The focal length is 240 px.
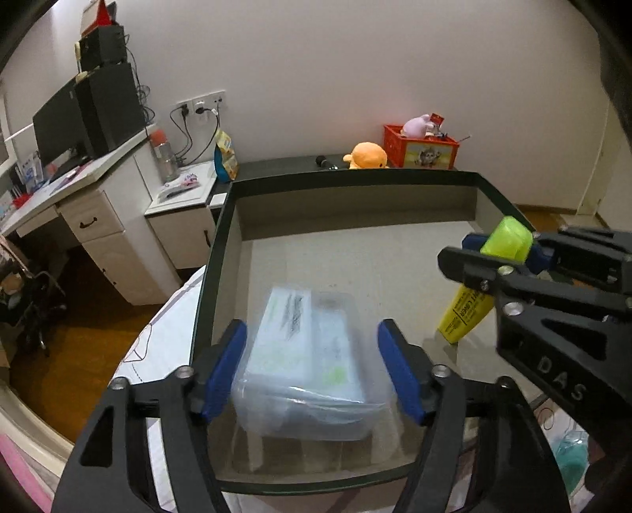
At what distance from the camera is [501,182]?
1.26 m

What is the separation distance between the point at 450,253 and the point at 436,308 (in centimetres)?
7.8

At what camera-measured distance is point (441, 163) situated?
95.2 centimetres

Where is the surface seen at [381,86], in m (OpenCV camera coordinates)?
(0.328, -0.795, 0.875)

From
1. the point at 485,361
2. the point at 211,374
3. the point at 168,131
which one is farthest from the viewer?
the point at 168,131

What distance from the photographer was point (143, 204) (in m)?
0.81

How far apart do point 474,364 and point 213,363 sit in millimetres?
170

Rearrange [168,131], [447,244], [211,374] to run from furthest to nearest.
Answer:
1. [168,131]
2. [447,244]
3. [211,374]

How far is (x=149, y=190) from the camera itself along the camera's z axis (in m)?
0.84

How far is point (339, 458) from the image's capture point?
10.5cm

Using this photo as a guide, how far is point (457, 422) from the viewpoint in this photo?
0.150 feet

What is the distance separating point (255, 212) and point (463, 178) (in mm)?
233

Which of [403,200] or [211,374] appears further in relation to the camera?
[403,200]

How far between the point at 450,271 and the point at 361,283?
87 mm

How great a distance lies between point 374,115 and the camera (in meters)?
0.98

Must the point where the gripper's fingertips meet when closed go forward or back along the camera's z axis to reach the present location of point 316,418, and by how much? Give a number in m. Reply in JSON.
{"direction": "back", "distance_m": 0.043}

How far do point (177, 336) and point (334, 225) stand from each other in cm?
17.8

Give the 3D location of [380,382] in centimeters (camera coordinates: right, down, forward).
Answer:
(4.6, 7.9, 13.7)

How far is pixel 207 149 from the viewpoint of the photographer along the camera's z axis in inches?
40.09

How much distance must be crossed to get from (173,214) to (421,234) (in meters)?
0.89

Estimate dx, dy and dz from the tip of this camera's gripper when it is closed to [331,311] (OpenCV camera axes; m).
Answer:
(0.015, 0.002, 0.040)

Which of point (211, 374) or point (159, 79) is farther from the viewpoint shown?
point (159, 79)

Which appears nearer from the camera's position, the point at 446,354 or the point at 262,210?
the point at 446,354

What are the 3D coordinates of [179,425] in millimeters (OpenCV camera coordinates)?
(-34, 44, 46)

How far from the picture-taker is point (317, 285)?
19.5cm

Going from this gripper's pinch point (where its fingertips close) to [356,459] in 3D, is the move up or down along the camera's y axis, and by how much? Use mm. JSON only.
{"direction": "down", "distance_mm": 81}

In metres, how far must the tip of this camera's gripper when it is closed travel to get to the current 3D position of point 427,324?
0.10
